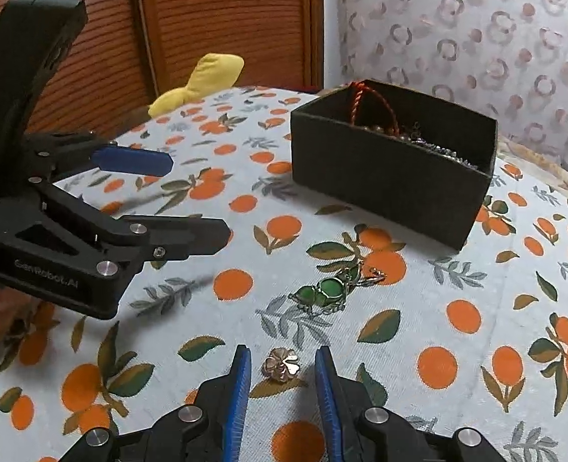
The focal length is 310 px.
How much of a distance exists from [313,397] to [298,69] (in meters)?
1.33

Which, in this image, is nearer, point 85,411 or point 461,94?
point 85,411

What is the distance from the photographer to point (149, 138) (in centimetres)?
32.7

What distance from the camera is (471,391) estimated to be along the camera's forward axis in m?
0.11

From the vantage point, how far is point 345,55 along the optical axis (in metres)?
2.00

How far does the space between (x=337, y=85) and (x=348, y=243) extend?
235.6 cm

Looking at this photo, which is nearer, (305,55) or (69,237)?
(69,237)

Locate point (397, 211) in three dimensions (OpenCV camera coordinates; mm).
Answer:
(71, -13, 185)

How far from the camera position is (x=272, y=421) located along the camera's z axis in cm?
10.6

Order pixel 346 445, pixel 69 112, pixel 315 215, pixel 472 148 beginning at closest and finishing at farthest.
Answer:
pixel 346 445, pixel 315 215, pixel 472 148, pixel 69 112

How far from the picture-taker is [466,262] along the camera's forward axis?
16.4 cm

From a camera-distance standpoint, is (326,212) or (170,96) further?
(170,96)

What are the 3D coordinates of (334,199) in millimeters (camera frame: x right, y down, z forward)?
(35, -22, 212)

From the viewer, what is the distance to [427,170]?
15.6cm

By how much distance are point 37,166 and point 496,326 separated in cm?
25.7

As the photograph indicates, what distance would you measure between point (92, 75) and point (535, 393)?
960 millimetres

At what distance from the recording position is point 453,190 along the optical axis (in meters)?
0.15

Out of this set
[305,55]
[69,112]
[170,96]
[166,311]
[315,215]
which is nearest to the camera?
[166,311]

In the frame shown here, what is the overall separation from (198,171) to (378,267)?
16.7cm

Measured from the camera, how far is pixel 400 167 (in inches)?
6.52

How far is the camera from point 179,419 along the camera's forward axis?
0.216ft

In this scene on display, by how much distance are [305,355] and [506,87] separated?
6.815ft

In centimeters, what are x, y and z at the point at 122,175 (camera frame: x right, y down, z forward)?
(-15.3, -5.8, 26.4)
